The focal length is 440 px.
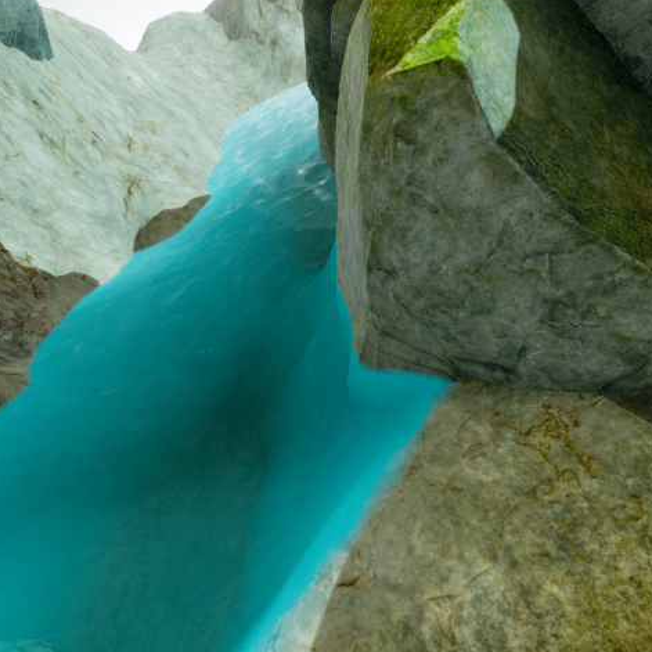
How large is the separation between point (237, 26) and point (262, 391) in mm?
32981

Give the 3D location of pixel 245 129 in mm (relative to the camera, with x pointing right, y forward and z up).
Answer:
(-5914, 31277, 14174)

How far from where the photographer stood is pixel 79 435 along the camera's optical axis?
1336cm

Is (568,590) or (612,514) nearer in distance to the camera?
(568,590)

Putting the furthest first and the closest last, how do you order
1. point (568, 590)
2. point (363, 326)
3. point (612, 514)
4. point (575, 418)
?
point (363, 326) → point (575, 418) → point (612, 514) → point (568, 590)

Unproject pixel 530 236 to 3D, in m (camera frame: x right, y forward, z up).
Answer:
(2.59, 5.97, 1.16)

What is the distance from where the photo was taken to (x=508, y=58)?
18.2ft

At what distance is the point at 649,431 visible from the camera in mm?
6312

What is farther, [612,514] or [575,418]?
[575,418]

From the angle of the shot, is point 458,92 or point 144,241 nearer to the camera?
point 458,92

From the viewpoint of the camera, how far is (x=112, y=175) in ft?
61.0

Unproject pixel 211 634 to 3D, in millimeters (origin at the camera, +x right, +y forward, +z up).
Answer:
(-2880, 10785, -7602)

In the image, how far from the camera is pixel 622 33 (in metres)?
6.07

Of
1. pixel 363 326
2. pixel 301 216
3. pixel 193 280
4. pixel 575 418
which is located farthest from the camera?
pixel 301 216

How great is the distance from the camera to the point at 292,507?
10869 millimetres

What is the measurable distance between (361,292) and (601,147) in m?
4.00

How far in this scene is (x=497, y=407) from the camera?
23.8ft

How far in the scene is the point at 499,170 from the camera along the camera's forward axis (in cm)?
562

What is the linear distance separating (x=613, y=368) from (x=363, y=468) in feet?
14.9

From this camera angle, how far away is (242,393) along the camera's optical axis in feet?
52.6

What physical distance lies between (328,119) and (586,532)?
12.3 m

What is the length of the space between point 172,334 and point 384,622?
13177 mm

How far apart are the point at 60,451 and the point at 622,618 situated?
13.9m
